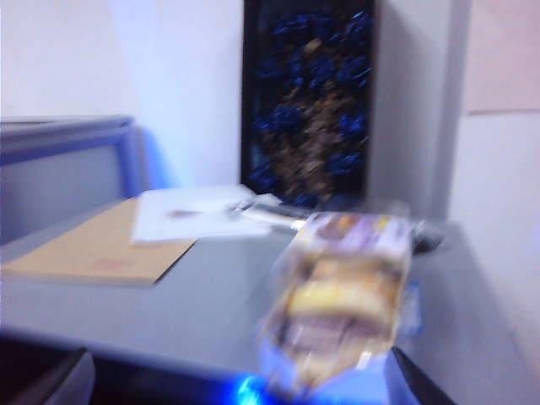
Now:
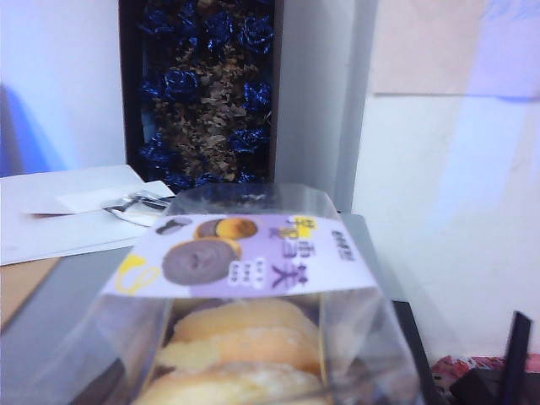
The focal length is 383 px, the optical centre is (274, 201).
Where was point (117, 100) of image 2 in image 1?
[232, 136]
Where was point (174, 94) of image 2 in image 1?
[282, 126]
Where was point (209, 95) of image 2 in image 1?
[311, 126]
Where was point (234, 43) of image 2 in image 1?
[335, 80]
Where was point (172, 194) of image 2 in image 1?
[282, 202]
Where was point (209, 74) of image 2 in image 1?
[311, 108]
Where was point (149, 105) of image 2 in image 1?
[258, 138]
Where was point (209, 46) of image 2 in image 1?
[313, 84]
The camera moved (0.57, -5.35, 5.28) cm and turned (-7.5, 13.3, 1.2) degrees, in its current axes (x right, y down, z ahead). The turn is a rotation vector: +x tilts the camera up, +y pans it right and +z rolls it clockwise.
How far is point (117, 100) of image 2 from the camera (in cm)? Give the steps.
Same point in image 1: (232, 136)
Lens distortion: small
With the camera's turn undone = (232, 136) rotated by (7.5, -13.3, -1.2) degrees = (133, 79)
Parallax in y = 79 - 100 = -21 px
Pixels from centre = 79 - 201 = -122 px
Depth = (focal length * move down - pixels from centre * move ahead) / parallax = (383 * (-5.35) - (-122) * 5.28) / (-21) = (-2049.05 - (-644.16)) / (-21) = -1404.89 / (-21) = 66.9 cm
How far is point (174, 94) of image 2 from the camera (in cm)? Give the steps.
Same point in image 1: (282, 126)
Lens distortion: small
With the camera's turn undone = (282, 126) rotated by (7.5, -13.3, -1.2) degrees = (188, 70)
Parallax in y = 70 - 94 = -24 px
Pixels from centre = 70 - 201 = -131 px
Depth = (focal length * move down - pixels from centre * move ahead) / parallax = (383 * (-5.35) - (-131) * 5.28) / (-24) = (-2049.05 - (-691.68)) / (-24) = -1357.37 / (-24) = 56.6 cm
